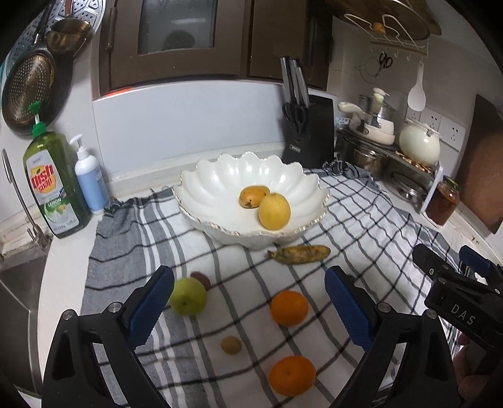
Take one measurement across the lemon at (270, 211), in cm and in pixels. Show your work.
True size ≈ 5.4 cm
Edges: (258, 216), (289, 206)
Apparent size = √((289 - 258)² + (216 - 206)²) = 33 px
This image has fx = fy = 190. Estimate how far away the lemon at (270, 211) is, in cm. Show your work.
Distance from the camera = focal length · true size / apparent size = 190 · 5.4 / 33 = 31.1 cm
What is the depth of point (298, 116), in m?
0.447
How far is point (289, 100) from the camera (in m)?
0.451
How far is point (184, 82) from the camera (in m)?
0.358
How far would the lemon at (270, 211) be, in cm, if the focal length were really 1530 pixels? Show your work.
Distance from the camera = focal length · true size / apparent size = 1530 · 5.4 / 33 = 250.4 cm
